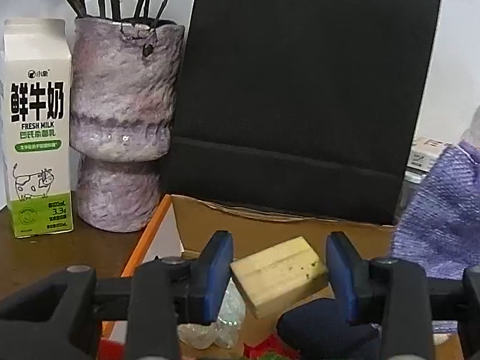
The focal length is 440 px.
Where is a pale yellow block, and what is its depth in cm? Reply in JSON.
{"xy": [275, 278], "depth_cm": 13.5}
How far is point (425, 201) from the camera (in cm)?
17.2
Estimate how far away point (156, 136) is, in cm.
45.2
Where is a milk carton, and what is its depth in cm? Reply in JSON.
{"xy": [36, 52], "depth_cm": 37.9}
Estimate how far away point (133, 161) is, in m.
0.460
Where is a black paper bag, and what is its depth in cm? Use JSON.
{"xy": [300, 84], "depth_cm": 43.9}
